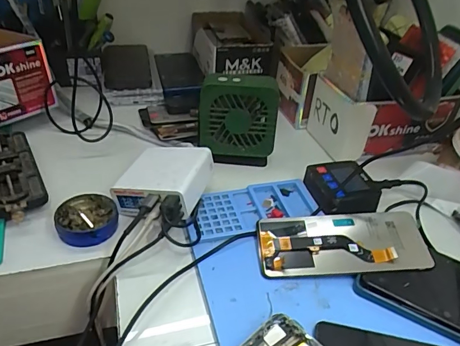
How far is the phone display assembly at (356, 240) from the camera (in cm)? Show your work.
Edges: (257, 250), (424, 241)
Real span ≈ 16.8 cm
Span in pixels = √((424 - 257)² + (250 - 241)²) = 167 px
Focal length ≈ 410 px
Distance = focal length × real span / span in pixels = 410 × 16.8 / 167 = 41.2 cm
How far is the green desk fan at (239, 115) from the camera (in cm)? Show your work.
Edges: (239, 75), (239, 157)
Real span ≈ 10.3 cm
Span in pixels = 157 - 75 = 82 px
Distance = focal length × real span / span in pixels = 410 × 10.3 / 82 = 51.5 cm
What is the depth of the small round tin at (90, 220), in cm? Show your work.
Edges: (53, 218), (118, 218)
Real span ≈ 6.8 cm
Span in pixels = 118 - 53 = 65 px
Distance = focal length × real span / span in pixels = 410 × 6.8 / 65 = 42.9 cm
